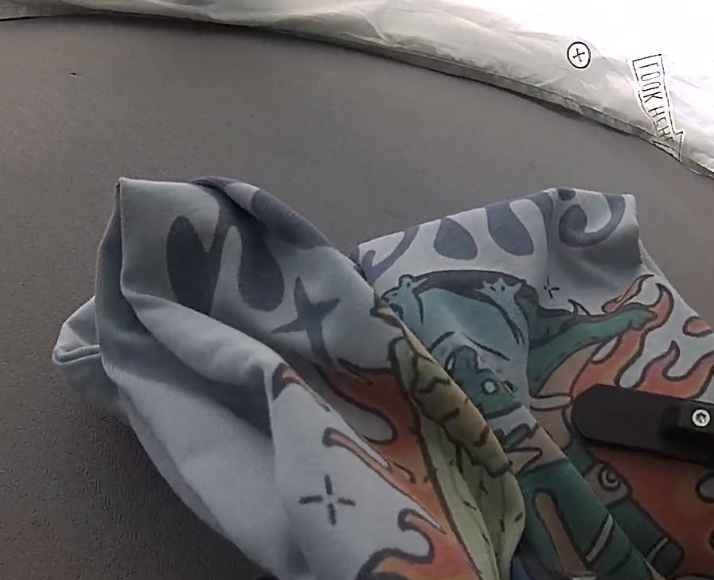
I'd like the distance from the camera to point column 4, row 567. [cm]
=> 15.5
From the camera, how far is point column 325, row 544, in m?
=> 0.092
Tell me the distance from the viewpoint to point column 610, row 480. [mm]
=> 168
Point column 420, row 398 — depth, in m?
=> 0.126
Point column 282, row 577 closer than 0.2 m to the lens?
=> Yes
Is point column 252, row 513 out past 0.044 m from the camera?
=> Yes
